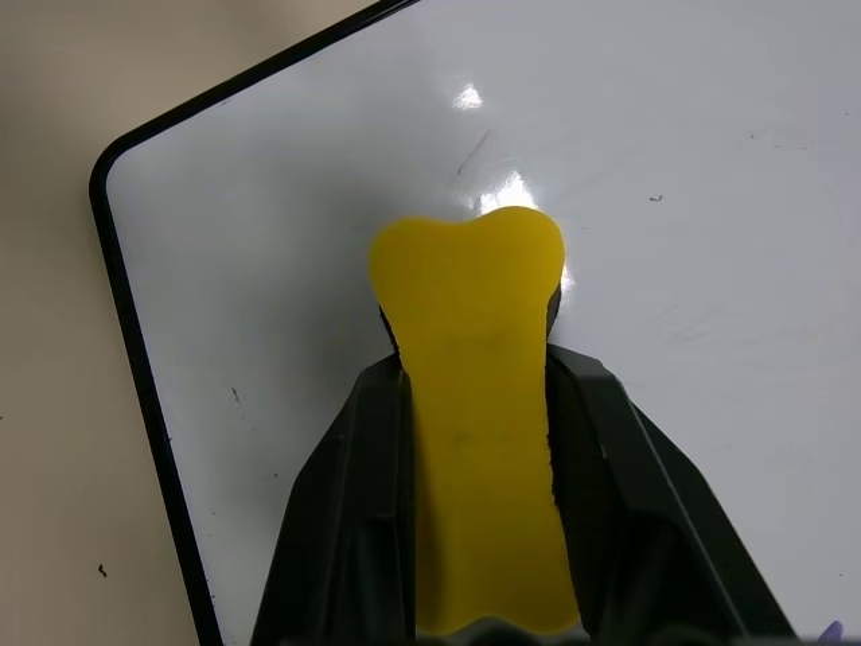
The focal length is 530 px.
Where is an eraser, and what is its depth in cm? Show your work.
Location: (472, 404)
Endpoints: (465, 222), (480, 616)
Apparent size = √((480 − 465)² + (616 − 222)²) = 394 px
Physical size ≈ 6.0 cm
Depth = focal length × physical size / apparent size = 530 × 6.0 / 394 = 8.1 cm
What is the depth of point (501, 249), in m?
0.085
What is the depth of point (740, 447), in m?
0.094
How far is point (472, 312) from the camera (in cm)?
8.4
